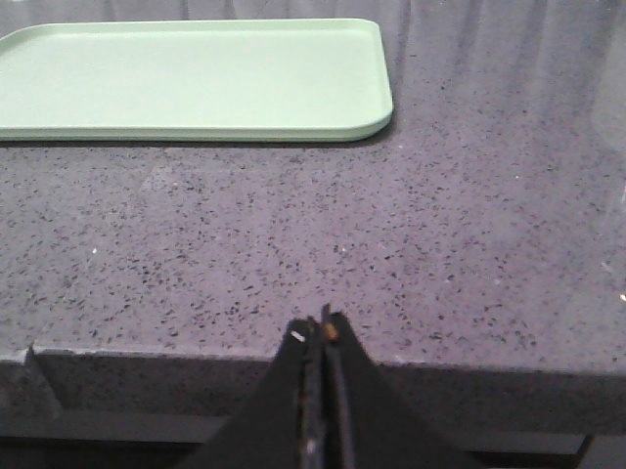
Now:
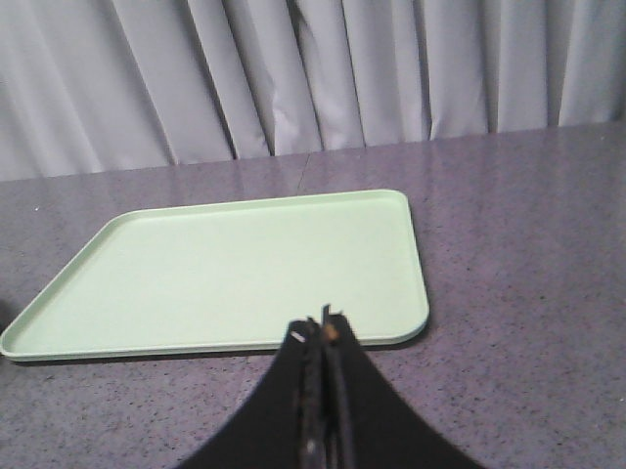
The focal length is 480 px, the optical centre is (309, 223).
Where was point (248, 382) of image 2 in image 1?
[163, 168]
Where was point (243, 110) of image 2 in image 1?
out of view
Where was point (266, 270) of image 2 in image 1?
[203, 78]
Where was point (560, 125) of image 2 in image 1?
out of view
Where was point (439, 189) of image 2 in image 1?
[416, 28]
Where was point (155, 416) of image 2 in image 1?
[37, 193]
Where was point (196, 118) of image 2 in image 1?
out of view
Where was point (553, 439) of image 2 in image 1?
[528, 223]
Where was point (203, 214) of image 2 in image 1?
[137, 33]
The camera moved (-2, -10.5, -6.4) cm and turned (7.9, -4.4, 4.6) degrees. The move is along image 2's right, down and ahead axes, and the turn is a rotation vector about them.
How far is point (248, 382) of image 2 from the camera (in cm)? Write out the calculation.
Match in image 1: (163, 168)
Lens distortion: small
Without the rotation = (163, 168) rotated by (-7.9, 4.4, -4.6) degrees = (202, 245)
Parallax in y = 245 - 382 = -137 px
Pixels from centre = 245 - 223 = 22 px
Depth = (focal length * move down - pixels from centre * move ahead) / parallax = (480 * (-10.5) - 22 * (-6.4)) / (-137) = (-5040 - (-140.8)) / (-137) = -4899.2 / (-137) = 35.8 cm
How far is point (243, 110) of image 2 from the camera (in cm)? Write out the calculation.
Match in image 1: out of view, so can't triangulate
Depth: about 77.8 cm
